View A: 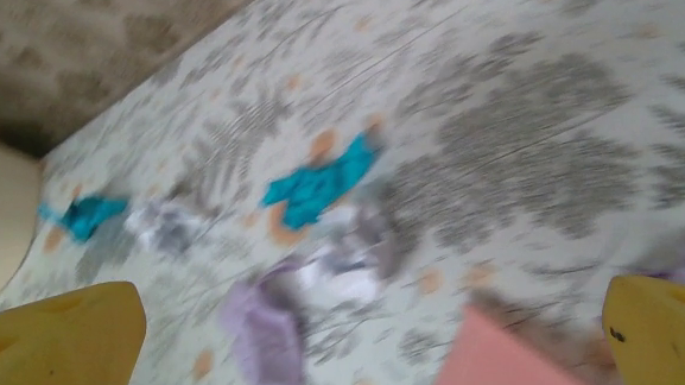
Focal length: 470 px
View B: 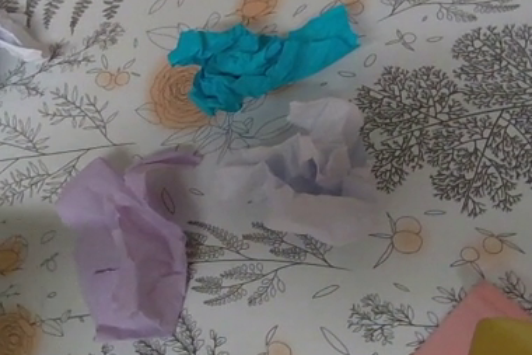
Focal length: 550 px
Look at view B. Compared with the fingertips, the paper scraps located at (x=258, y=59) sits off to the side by 25 millimeters to the right.
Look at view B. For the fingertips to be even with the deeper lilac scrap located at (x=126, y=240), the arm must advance 111 millimeters.
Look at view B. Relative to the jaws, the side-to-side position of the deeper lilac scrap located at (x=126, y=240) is 29 millimeters to the left.
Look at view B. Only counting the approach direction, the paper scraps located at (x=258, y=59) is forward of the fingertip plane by 159 millimeters.
